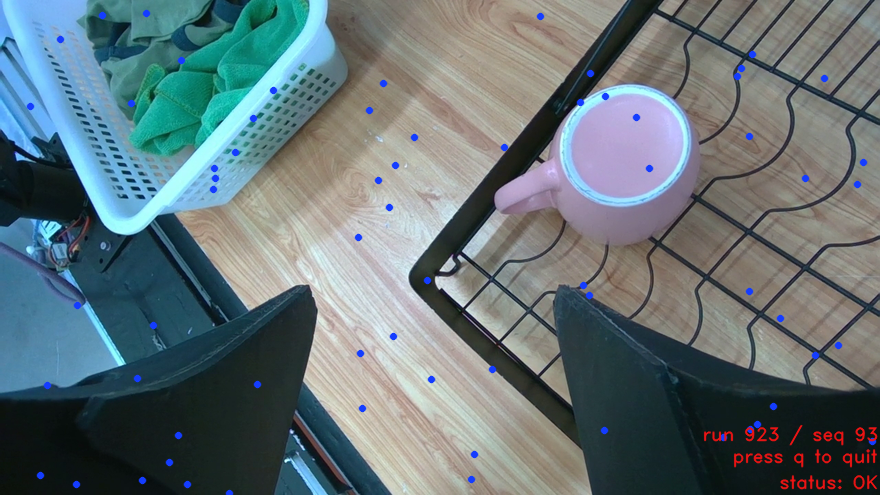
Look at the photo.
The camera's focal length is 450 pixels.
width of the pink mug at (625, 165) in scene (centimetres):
7.8
